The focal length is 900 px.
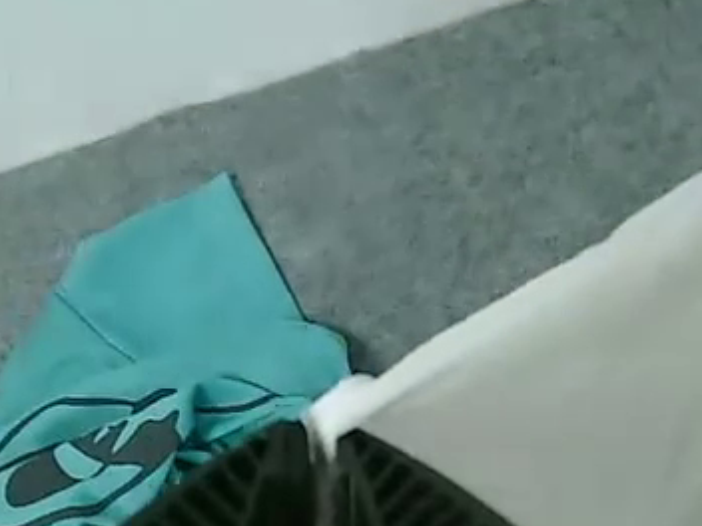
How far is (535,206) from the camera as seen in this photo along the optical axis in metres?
0.336

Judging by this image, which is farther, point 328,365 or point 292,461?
point 328,365

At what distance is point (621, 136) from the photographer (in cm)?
34.3

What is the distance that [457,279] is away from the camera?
0.330 m

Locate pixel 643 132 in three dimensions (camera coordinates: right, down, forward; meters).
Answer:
(0.109, -0.049, 0.342)

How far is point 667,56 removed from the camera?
35.3 cm

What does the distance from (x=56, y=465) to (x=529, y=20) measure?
0.809ft

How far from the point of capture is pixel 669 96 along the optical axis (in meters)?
0.347

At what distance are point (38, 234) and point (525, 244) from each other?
20.1 centimetres

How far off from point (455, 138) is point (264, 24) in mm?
101

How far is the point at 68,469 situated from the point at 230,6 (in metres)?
0.201

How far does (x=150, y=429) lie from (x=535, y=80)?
196 millimetres

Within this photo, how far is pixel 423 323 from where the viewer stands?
327mm

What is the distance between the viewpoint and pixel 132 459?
0.316 metres

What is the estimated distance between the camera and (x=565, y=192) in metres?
0.336

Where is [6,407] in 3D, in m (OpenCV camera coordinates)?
(-0.127, 0.053, 0.336)

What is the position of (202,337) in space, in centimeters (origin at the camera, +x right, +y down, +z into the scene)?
(-5.5, 2.8, 33.6)

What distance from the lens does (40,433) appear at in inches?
12.80

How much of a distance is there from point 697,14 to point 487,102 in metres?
0.089

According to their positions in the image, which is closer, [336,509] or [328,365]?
[336,509]
